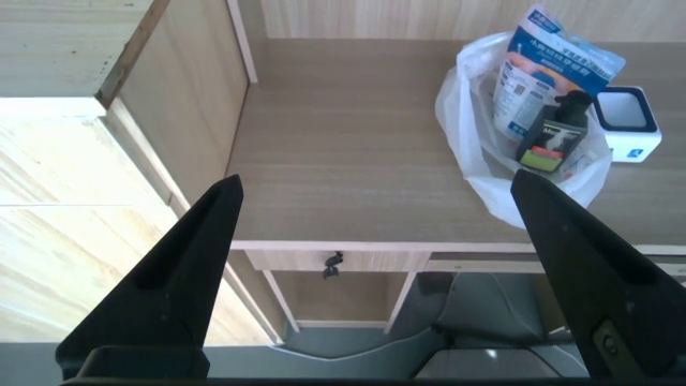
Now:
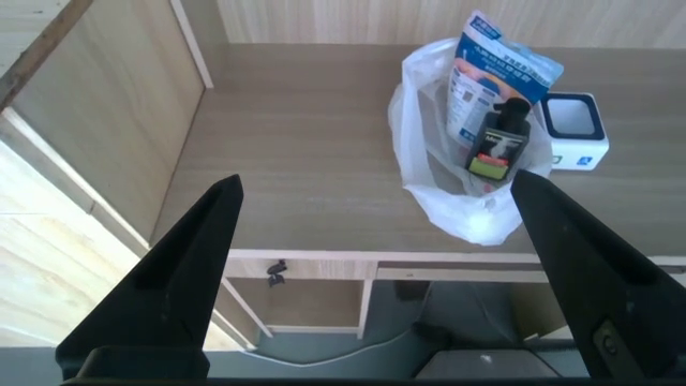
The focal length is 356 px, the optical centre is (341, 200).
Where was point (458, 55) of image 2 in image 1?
[511, 49]
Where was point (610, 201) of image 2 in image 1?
[660, 192]
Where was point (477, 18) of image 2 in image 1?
[535, 12]
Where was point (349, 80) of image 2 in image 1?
[392, 75]
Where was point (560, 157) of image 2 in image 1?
[611, 149]
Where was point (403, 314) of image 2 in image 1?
[429, 309]
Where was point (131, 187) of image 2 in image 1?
[198, 179]
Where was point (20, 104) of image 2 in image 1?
[125, 95]
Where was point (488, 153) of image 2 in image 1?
[543, 146]
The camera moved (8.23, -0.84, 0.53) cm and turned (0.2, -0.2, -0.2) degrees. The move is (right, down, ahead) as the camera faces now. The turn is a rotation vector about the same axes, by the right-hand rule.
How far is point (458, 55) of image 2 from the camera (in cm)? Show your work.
Match in image 1: (511, 49)
Lens distortion: small
With the camera's turn undone = (511, 49) rotated by (-0.2, 0.2, 0.2) degrees = (513, 51)
Parallax in x = 513 - 458 = 55 px
Pixels from centre = 513 - 341 = 172 px
Depth = (focal length * move right - pixels from centre * move ahead) / parallax = (356 * 8.23 - 172 * 0.53) / 55 = (2929.88 - 91.16) / 55 = 2838.72 / 55 = 51.6 cm
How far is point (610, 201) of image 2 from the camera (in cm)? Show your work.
Match in image 1: (660, 192)
Lens distortion: small
With the camera's turn undone = (660, 192) rotated by (-0.2, 0.2, 0.2) degrees = (662, 194)
Parallax in x = 662 - 610 = 52 px
Pixels from centre = 662 - 341 = 321 px
Depth = (focal length * move right - pixels from centre * move ahead) / parallax = (356 * 8.23 - 321 * 0.53) / 52 = (2929.88 - 170.13) / 52 = 2759.75 / 52 = 53.1 cm
